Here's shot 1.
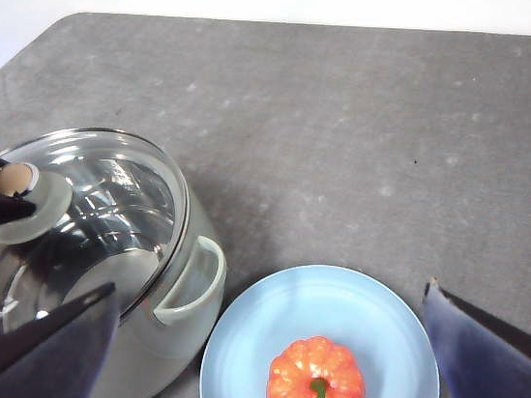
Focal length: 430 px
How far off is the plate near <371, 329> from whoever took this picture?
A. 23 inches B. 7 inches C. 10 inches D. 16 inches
D.

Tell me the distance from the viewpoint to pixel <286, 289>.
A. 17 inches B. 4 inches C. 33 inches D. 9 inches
A.

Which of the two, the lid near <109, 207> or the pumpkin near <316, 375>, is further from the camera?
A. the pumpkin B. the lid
B.

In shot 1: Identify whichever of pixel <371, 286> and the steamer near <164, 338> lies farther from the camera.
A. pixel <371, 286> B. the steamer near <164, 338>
A.

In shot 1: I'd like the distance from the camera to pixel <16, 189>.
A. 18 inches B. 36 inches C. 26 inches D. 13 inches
D.

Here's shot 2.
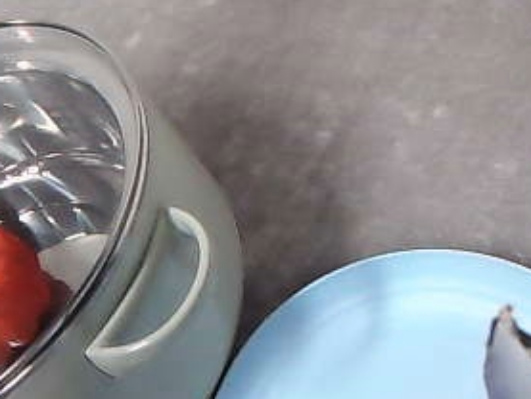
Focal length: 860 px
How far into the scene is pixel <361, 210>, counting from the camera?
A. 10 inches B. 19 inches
B.

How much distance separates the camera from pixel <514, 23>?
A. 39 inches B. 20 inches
B.

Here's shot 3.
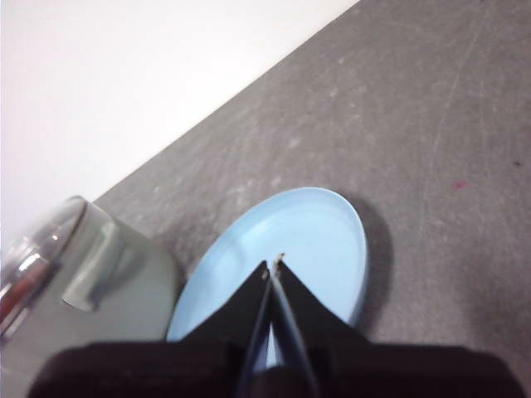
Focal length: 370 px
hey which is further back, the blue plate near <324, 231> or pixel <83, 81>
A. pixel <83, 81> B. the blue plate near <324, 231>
A.

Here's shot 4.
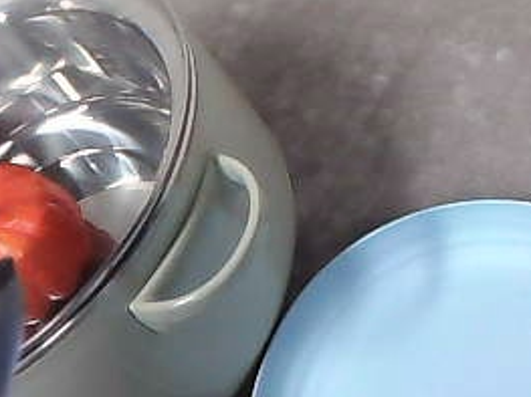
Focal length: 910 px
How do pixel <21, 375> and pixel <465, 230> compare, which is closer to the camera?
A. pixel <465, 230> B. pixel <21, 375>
B.

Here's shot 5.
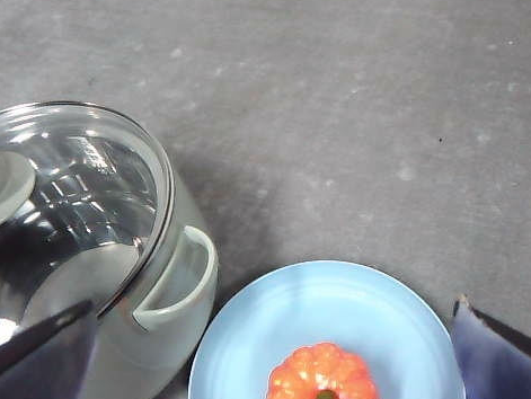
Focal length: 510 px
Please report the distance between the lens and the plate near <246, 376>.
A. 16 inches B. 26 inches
A.

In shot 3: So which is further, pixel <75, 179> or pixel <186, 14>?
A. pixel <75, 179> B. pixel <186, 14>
A.

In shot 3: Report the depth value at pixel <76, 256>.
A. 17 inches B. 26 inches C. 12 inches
C.

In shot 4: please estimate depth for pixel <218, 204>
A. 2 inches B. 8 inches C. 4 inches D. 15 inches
D.

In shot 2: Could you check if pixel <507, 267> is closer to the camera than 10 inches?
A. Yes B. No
B.

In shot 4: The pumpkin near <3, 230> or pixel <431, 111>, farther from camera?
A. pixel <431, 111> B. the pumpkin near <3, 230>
A.

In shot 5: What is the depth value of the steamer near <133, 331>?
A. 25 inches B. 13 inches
B.

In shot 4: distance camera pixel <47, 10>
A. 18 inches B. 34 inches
A.

